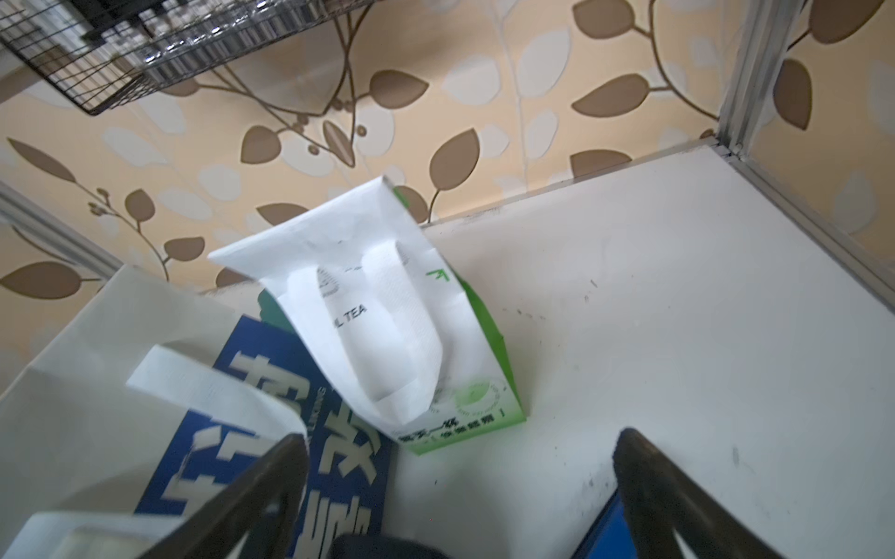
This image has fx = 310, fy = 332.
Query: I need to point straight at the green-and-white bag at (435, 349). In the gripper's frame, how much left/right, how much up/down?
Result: You'd move 1.6 cm to the left and 6.1 cm down.
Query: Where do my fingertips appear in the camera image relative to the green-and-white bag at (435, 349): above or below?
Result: The fingertips appear below the green-and-white bag at (435, 349) in the camera image.
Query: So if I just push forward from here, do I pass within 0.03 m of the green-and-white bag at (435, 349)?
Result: no
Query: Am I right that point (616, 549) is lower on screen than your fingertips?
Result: Yes.
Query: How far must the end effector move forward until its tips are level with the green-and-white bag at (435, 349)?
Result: I'd say 12.0 cm.
